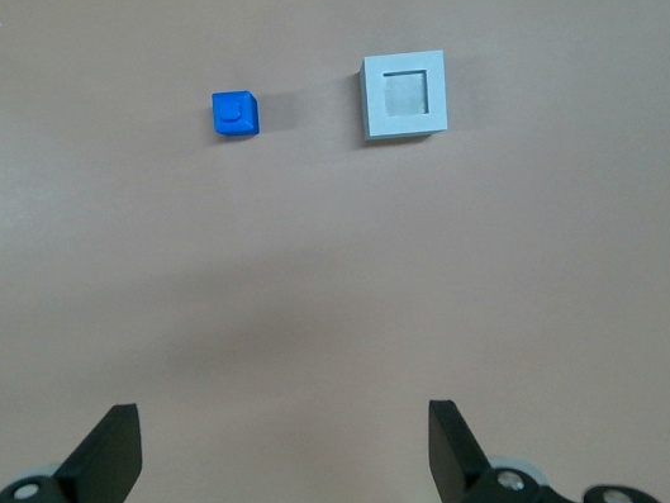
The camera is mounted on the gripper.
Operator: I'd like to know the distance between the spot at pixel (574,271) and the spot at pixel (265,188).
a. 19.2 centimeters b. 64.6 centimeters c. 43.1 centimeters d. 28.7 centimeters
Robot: c.
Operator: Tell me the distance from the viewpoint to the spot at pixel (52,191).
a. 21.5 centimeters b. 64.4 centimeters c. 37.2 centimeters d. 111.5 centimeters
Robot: b.
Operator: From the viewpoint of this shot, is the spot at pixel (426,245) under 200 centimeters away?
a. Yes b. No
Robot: a.
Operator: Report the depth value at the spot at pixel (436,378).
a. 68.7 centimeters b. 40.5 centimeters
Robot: a.
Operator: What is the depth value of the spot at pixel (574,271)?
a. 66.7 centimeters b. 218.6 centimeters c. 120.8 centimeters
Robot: a.
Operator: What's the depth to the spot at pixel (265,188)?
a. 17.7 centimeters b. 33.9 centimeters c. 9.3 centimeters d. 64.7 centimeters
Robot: d.
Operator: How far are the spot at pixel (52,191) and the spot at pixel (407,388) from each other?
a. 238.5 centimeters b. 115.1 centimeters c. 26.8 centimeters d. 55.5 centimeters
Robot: d.
